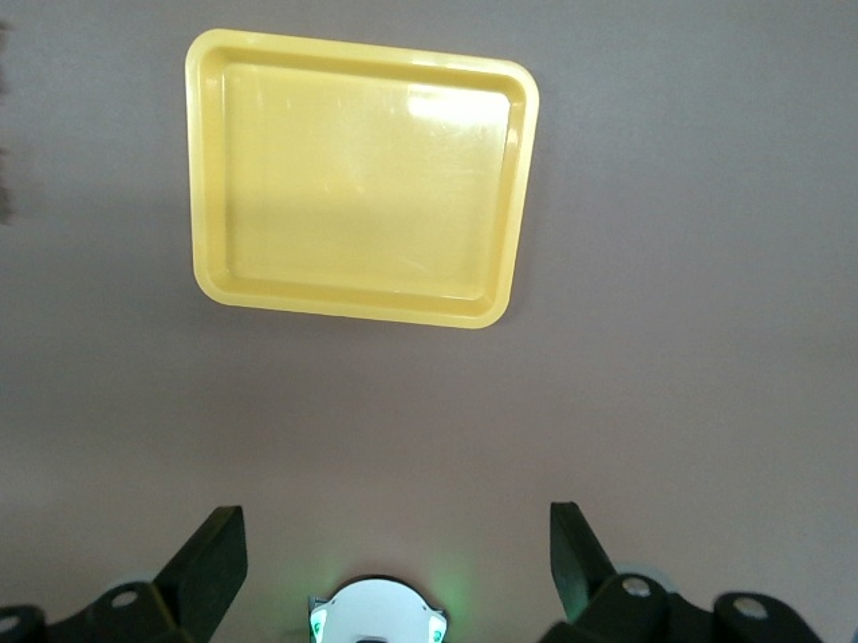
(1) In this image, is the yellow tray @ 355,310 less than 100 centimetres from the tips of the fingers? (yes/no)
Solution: Yes.
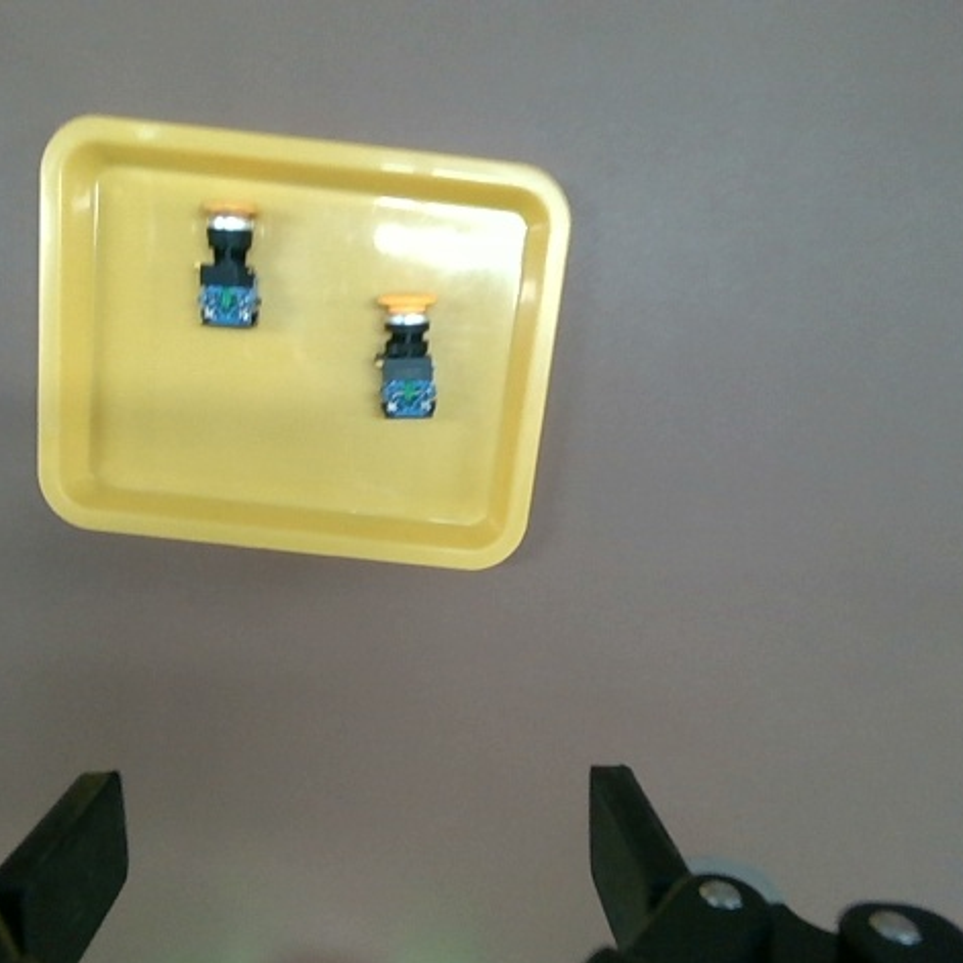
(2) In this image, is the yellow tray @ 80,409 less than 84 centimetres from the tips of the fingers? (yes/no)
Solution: Yes.
